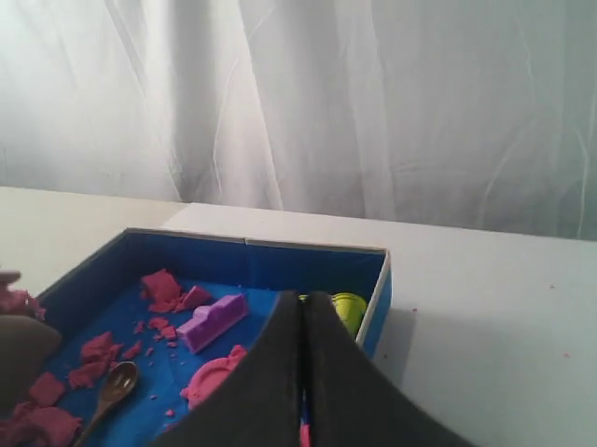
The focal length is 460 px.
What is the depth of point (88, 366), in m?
0.559
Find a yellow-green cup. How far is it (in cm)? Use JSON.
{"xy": [350, 308], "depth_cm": 56.9}
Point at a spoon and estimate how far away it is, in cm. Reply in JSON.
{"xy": [115, 389], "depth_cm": 52.1}
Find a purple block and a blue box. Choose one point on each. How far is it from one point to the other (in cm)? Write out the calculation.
Purple block: at (213, 322), depth: about 58.4 cm
Blue box: at (317, 256), depth: about 62.8 cm
Gap across the image: about 15.6 cm
Depth gap = 62.8 - 58.4 = 4.4 cm
Straight-line distance = sqrt(gap across the image^2 + depth gap^2) = sqrt(15.6^2 + 4.4^2) = 16.2 cm
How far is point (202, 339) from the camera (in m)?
0.573
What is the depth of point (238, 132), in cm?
104.6
